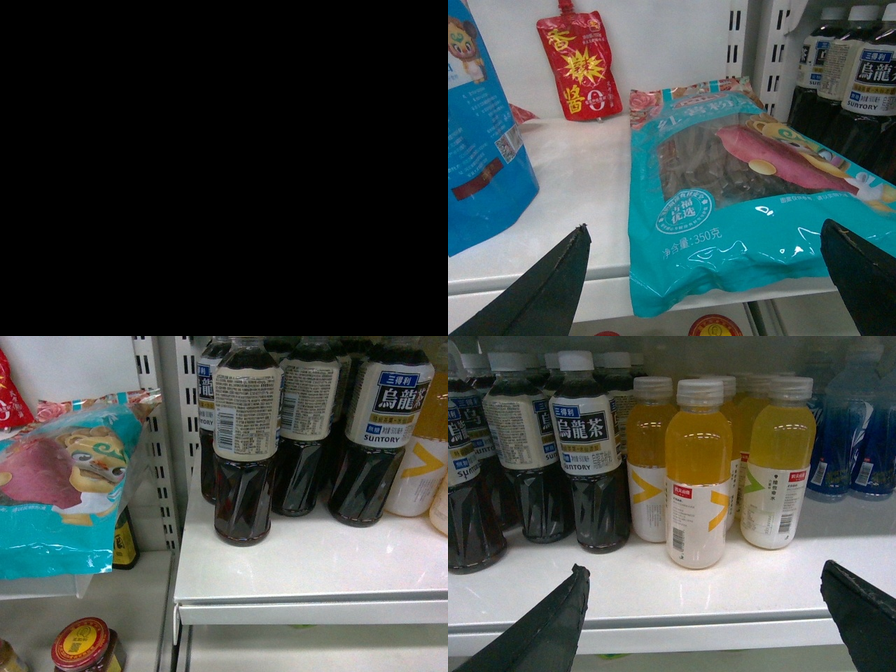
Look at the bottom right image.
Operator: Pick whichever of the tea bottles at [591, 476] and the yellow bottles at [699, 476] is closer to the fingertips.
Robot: The yellow bottles
